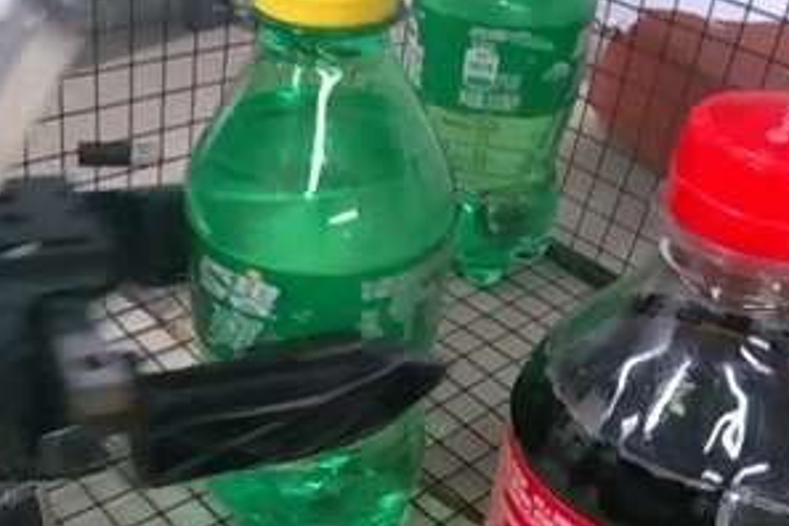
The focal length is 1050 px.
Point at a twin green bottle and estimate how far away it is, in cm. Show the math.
Pixel: (503, 17)
Edge pixels: (418, 38), (585, 38)
Size in pixels = 585 - 418 = 167 px
Physical size: about 6.1 cm
Depth = focal length * physical size / size in pixels = 1050 * 6.1 / 167 = 38.4 cm
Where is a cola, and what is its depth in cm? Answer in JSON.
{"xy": [649, 495], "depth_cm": 17.1}
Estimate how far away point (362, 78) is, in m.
0.235
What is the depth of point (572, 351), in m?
0.187
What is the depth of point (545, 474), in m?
0.187
